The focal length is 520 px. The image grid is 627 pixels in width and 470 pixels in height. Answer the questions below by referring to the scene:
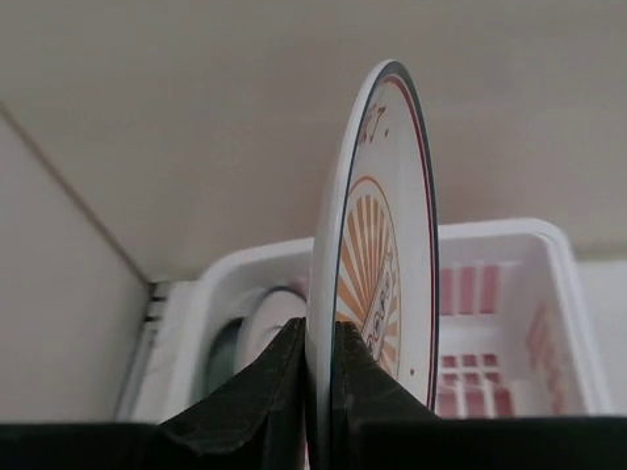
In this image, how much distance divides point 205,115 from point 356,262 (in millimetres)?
328

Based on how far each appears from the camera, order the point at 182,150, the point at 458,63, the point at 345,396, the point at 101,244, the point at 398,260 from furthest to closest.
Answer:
the point at 101,244
the point at 182,150
the point at 458,63
the point at 398,260
the point at 345,396

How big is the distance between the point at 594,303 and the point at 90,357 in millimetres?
553

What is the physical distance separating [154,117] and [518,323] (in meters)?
0.386

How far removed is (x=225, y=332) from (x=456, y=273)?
0.688 feet

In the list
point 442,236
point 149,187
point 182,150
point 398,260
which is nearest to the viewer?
point 398,260

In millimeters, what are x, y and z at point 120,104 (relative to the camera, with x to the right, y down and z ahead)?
(-169, -113, 469)

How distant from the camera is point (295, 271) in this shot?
18.39 inches

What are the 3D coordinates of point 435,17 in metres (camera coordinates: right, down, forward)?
(0.088, -0.155, 0.376)

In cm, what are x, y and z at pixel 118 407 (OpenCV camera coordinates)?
(-22.6, 20.0, 59.3)

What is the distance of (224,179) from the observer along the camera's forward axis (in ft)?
1.735

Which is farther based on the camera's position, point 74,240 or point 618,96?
point 74,240

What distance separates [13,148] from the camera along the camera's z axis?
1.642 ft

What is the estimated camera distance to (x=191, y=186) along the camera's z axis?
0.541 metres

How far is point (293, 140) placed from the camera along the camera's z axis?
478mm

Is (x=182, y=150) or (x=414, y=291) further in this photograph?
(x=182, y=150)

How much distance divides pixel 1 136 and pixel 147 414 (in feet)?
1.010

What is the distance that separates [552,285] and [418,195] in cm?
20.6

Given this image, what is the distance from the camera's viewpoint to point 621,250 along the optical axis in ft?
1.795

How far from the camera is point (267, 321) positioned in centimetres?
40.1

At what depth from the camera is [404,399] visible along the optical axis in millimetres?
85

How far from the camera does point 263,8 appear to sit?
0.387 meters

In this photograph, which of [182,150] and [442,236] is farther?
[182,150]
